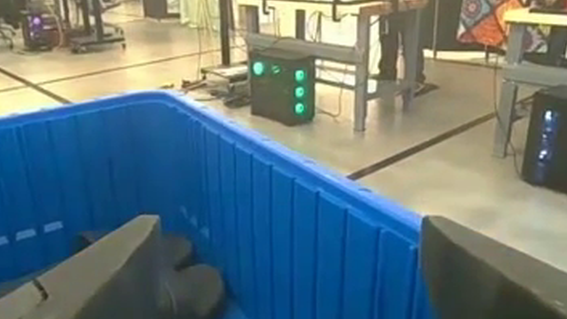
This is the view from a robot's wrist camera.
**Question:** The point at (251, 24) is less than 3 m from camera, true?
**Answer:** no

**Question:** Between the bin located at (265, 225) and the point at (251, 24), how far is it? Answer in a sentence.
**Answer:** The point at (251, 24) and the bin located at (265, 225) are 4.14 m apart.

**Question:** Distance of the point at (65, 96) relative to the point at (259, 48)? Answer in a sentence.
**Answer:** The distance of the point at (259, 48) from the point at (65, 96) is about 1.82 m.

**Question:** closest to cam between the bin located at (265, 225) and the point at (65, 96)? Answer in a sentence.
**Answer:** Between the bin located at (265, 225) and the point at (65, 96), the one that comes first in depth is the bin located at (265, 225).

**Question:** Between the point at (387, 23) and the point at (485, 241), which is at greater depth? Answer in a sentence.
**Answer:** Between the point at (387, 23) and the point at (485, 241), the more distant from the lens is the point at (387, 23).

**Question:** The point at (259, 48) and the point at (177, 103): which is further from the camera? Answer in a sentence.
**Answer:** Of the point at (259, 48) and the point at (177, 103), the more remote from the camera is the point at (259, 48).

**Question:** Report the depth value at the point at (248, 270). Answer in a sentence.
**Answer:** The point at (248, 270) has a depth from the camera of 0.50 m.

